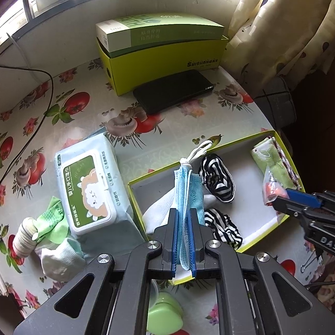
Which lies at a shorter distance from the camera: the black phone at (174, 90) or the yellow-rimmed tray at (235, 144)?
the yellow-rimmed tray
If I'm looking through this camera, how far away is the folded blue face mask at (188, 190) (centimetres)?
~12.6 cm
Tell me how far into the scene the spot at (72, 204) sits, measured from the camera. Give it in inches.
~6.4 in
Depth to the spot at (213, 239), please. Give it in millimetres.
~79 mm
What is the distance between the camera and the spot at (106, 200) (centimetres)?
~16.7 cm
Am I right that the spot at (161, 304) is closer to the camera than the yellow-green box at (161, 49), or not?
yes
